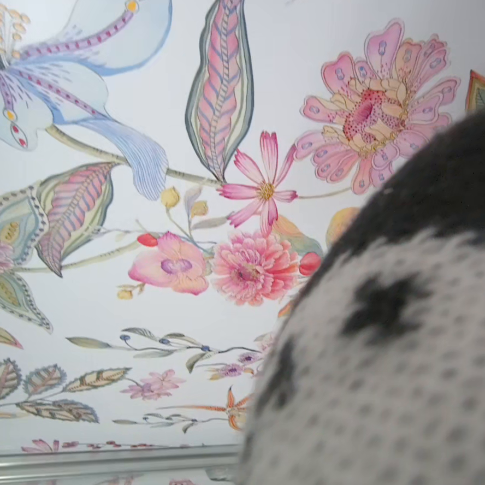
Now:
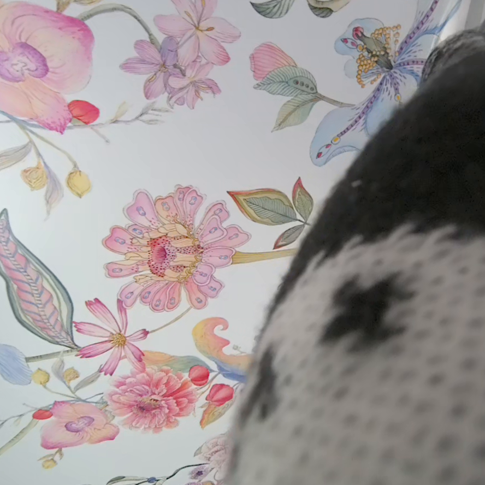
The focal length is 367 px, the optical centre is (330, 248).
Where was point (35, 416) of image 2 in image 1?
[140, 239]
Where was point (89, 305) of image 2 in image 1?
[263, 137]
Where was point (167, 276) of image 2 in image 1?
[354, 141]
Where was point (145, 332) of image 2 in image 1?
[293, 195]
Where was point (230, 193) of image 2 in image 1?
[472, 74]
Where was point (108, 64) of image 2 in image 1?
out of view
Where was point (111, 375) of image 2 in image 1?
[235, 227]
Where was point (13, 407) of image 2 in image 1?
[124, 219]
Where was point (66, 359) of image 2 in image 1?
[205, 189]
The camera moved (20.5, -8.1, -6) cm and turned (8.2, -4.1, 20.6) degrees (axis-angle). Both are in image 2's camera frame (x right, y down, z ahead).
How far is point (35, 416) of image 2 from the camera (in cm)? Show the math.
Match in image 1: (140, 239)
Lens distortion: small, but non-square pixels can throw off triangulation
Depth ≈ 44.0 cm
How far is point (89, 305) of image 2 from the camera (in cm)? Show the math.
Match in image 1: (263, 137)
Lens distortion: small, but non-square pixels can throw off triangulation
Depth ≈ 39.7 cm
